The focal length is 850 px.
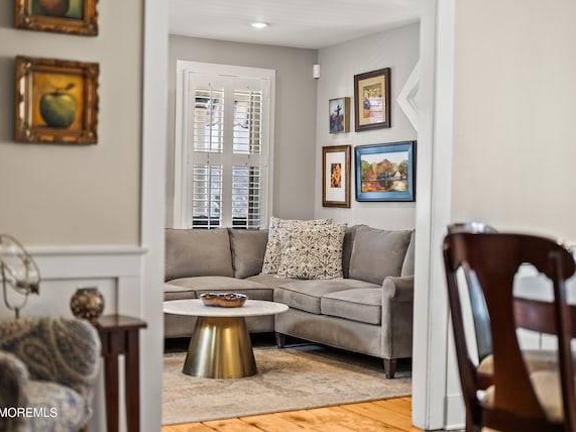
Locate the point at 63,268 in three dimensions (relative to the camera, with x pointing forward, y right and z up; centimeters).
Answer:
(322, -85, -20)

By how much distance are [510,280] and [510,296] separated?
0.05 m

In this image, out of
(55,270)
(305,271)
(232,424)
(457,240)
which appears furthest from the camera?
(305,271)

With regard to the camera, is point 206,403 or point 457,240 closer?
point 457,240

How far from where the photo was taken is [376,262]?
6.36 m

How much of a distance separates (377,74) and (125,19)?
3.97 metres

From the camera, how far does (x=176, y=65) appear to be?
23.9ft

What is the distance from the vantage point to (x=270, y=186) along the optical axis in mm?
7679

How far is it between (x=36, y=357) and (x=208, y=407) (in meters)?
1.90

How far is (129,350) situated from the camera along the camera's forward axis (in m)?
3.03

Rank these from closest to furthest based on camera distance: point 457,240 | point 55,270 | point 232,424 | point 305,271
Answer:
point 457,240, point 55,270, point 232,424, point 305,271

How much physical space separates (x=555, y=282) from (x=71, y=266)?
72.1 inches

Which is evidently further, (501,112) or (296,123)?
(296,123)

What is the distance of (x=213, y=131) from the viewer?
7444mm

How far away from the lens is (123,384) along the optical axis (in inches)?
130

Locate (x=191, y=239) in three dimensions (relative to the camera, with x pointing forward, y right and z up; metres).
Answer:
(6.84, -0.78, -0.19)

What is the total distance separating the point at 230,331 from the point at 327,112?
3043mm

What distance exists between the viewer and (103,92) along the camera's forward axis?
3.32 meters

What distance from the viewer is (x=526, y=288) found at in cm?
293

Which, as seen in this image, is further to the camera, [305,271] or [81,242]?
[305,271]

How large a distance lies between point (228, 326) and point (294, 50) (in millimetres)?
3366

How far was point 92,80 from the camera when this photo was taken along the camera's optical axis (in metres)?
3.27

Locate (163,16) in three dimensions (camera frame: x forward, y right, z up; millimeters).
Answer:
(3423, -498, 800)
